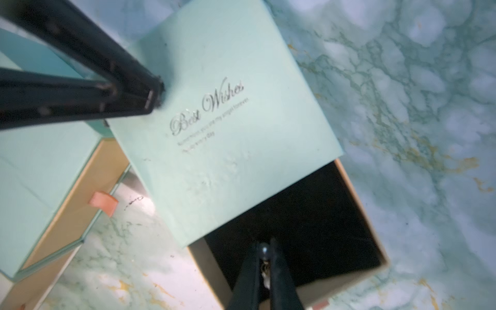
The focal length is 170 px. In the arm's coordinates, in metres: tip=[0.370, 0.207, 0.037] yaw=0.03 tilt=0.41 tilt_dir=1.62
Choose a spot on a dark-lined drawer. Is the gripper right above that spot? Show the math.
Dark-lined drawer: at (309, 214)
Spot straight below the gripper: (258, 250)
Offset right in the picture ≈ 0.026 m
Offset up in the picture ≈ 0.021 m
Picture right, in the arm's axes = (cos(yaw), sin(yaw)) = (cos(0.03), sin(0.03)) = (1.000, 0.030)
Picture up, in the arm's axes = (-sin(yaw), cos(yaw)) = (-0.030, 1.000)
Move = offset right · picture right + offset up · picture up = 0.026 · (1.000, 0.030) + 0.021 · (-0.030, 1.000) = (0.025, 0.022) m
Goal = tip + move = (0.370, 0.207) + (0.025, 0.022) = (0.395, 0.229) m
Distance to move = √(0.025² + 0.022²) = 0.033 m
Lined up (within 0.02 m)? 0.033 ≥ 0.02, so no
